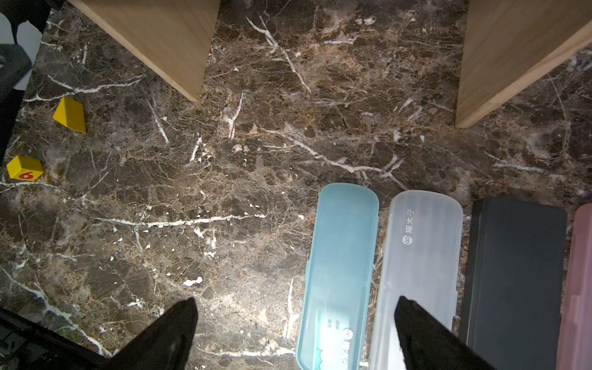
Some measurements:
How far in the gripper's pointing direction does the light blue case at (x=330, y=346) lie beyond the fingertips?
Still 79 mm.
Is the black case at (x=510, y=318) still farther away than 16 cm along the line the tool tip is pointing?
no
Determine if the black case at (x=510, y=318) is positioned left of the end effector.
no
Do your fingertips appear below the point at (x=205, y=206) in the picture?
Yes.
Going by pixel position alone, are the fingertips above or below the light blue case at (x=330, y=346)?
The fingertips appear above the light blue case at (x=330, y=346) in the image.
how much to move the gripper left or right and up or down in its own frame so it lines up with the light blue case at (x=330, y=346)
The gripper should go 42 mm to the right and 172 mm down.
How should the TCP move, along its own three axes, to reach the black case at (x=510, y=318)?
The hand-frame displacement from the fingertips to the black case at (x=510, y=318) is 219 mm to the right, 113 mm down and 72 mm forward.
